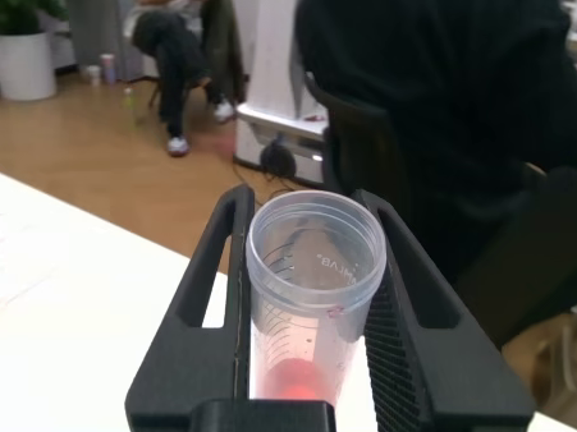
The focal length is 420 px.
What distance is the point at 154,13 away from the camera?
204.4 centimetres

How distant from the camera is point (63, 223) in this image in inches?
18.11

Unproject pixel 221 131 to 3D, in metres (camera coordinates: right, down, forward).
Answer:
(-0.407, -0.518, 2.527)

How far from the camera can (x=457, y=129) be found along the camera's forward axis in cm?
67.0

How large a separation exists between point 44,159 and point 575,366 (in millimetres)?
2314

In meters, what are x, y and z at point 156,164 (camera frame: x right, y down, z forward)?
(-0.679, -0.266, 2.114)

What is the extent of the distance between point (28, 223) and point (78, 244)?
76mm

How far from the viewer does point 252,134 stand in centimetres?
205.8

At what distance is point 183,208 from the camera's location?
70.32 inches

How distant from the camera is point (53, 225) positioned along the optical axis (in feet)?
1.49

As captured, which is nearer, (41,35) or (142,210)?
(142,210)

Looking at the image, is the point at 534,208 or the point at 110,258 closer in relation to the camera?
the point at 110,258

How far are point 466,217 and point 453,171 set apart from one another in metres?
0.08

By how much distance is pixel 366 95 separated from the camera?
710 millimetres

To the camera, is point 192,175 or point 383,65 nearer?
point 383,65

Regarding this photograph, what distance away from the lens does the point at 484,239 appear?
2.376ft

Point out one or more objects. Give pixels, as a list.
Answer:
- tube (311,294)

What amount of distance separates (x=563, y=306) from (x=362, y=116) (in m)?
0.72
